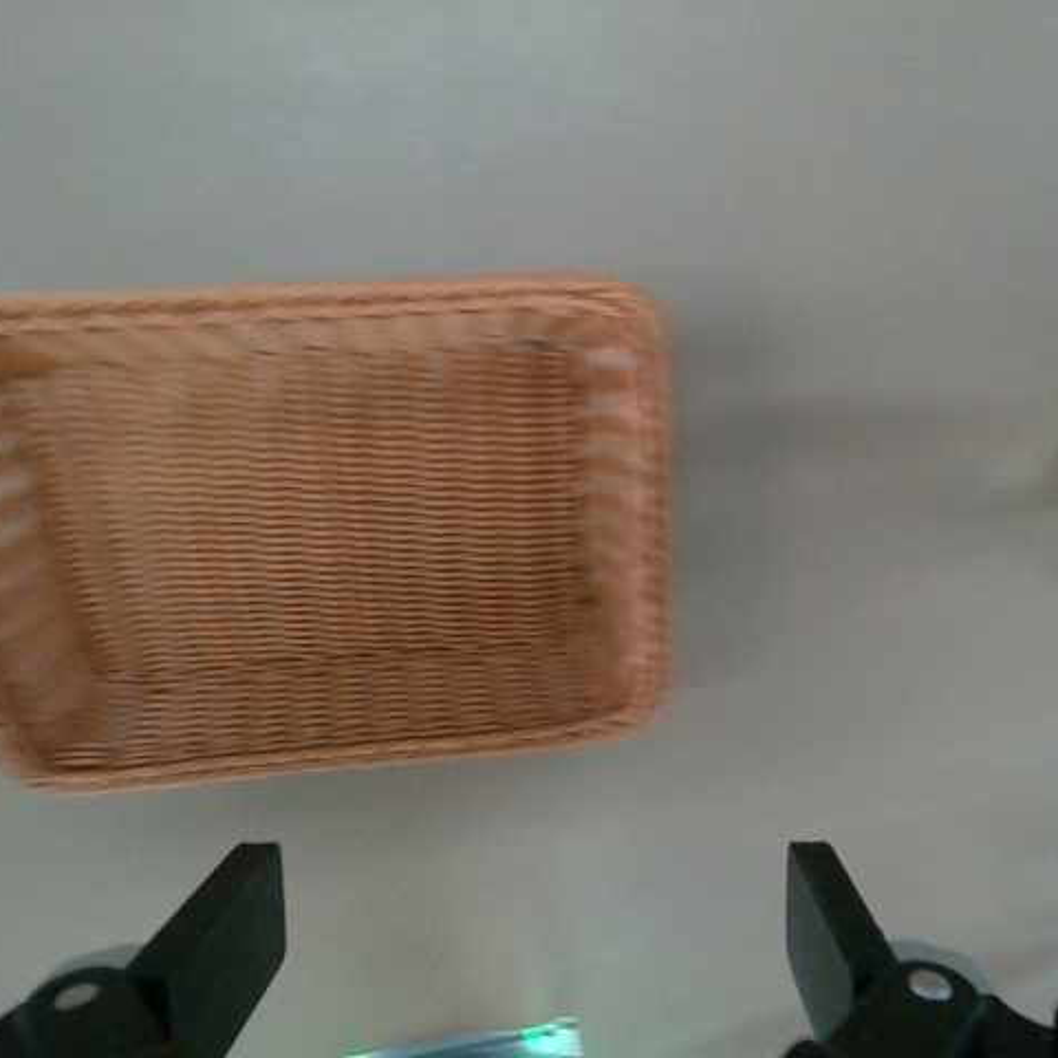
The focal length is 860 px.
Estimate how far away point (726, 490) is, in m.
0.49
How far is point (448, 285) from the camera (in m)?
0.38
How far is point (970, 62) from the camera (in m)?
0.42
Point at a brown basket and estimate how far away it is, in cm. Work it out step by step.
Location: (247, 530)
Edges: (269, 286), (289, 771)
Apparent span = sqrt((289 - 269)^2 + (771 - 286)^2) = 485 px
Real span: about 24.2 cm
Distance from the camera = focal length * real span / apparent span = 860 * 24.2 / 485 = 42.9 cm
